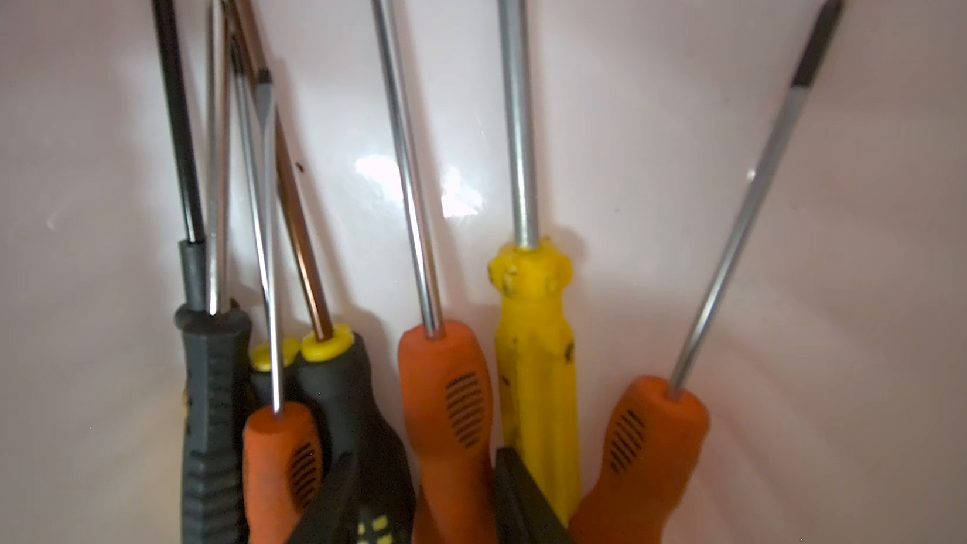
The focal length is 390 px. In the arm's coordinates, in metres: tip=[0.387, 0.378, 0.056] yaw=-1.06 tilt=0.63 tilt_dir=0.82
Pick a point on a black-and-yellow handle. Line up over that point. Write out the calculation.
Black-and-yellow handle: at (351, 382)
Spot straight below the gripper: (438, 470)
Error right in the picture ~ -0.023 m
Error up in the picture ~ 0.019 m
Picture right, in the arm's axes = (cos(yaw), sin(yaw)) = (cos(-1.06), sin(-1.06)) = (0.489, -0.872)
Picture up, in the arm's axes = (-sin(yaw), cos(yaw)) = (0.872, 0.489)
Move = error right * picture right + error up * picture up = -0.023 * (0.489, -0.872) + 0.019 * (0.872, 0.489) = (0.005, 0.029) m
New position = tip + move = (0.387, 0.378) + (0.005, 0.029) = (0.392, 0.407) m
Length of the move = sqrt(0.005**2 + 0.029**2) = 0.029 m
Lined up to begin with (within 0.02 m)? 0.029 >= 0.02, so no
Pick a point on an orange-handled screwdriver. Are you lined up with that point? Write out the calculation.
Orange-handled screwdriver: at (447, 382)
Spot straight below the gripper: (438, 470)
Error right in the picture ~ 0.002 m
Error up in the picture ~ 0.020 m
Picture right, in the arm's axes = (cos(yaw), sin(yaw)) = (cos(-1.06), sin(-1.06)) = (0.489, -0.872)
Picture up, in the arm's axes = (-sin(yaw), cos(yaw)) = (0.872, 0.489)
Move = error right * picture right + error up * picture up = 0.002 * (0.489, -0.872) + 0.020 * (0.872, 0.489) = (0.018, 0.008) m
New position = tip + move = (0.387, 0.378) + (0.018, 0.008) = (0.405, 0.386) m
Length of the move = sqrt(0.018**2 + 0.008**2) = 0.01970 m
Lined up (within 0.02 m)? 0.01970 < 0.02, so yes
